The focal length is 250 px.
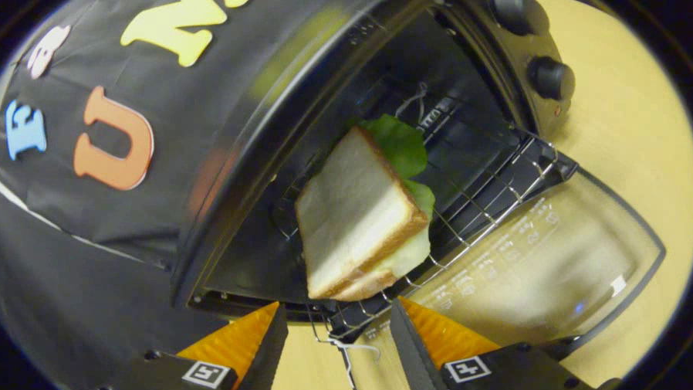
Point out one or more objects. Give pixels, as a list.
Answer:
- wire rack (500, 184)
- pale wooden table (631, 127)
- black toaster oven (299, 80)

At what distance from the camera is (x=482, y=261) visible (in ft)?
0.502

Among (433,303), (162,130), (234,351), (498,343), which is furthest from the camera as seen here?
(162,130)

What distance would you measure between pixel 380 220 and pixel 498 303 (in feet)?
0.369

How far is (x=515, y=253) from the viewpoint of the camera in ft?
0.453

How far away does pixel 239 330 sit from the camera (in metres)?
0.095

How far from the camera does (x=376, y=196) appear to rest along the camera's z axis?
127 millimetres

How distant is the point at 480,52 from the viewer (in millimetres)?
89

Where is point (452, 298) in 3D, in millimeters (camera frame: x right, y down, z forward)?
(79, 86, 156)

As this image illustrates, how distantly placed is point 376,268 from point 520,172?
125mm

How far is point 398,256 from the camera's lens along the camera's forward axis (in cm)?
12.6

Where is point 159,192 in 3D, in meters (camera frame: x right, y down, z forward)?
(-0.513, -0.017, 0.541)

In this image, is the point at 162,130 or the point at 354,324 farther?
the point at 162,130

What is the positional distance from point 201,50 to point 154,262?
2.529 ft

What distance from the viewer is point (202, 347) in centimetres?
7.4

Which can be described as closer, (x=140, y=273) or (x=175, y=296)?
(x=175, y=296)

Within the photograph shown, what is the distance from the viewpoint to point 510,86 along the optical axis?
0.344ft

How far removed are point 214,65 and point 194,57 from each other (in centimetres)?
5.9
